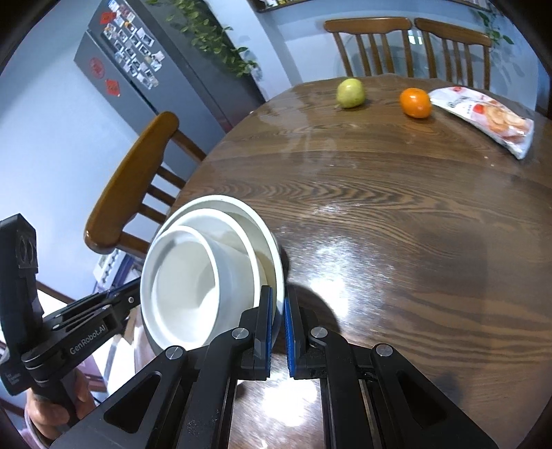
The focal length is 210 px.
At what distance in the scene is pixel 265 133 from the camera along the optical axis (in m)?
0.404

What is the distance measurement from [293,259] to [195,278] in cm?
11.8

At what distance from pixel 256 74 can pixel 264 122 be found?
0.983 meters

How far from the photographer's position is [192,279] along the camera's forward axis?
156 millimetres

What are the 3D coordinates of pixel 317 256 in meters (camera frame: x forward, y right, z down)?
(0.230, 0.047, 0.022)

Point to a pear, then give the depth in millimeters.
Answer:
(350, 92), 306 millimeters

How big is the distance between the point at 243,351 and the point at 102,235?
0.381 metres

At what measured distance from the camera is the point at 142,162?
0.436 m

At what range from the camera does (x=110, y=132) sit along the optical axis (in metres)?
1.113

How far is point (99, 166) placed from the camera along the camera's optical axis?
1.128m

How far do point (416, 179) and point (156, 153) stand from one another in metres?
0.570

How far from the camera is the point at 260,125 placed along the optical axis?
435 millimetres

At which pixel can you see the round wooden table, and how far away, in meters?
(380, 193), 0.234 meters

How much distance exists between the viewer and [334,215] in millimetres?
246

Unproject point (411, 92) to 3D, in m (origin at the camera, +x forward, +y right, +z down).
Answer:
(0.237, 0.226, -0.238)

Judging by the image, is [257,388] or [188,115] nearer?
[257,388]

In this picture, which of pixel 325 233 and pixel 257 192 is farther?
pixel 257 192

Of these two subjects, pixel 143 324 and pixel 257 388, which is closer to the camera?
pixel 257 388

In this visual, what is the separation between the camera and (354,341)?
0.171 meters

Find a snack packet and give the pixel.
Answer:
(490, 117)
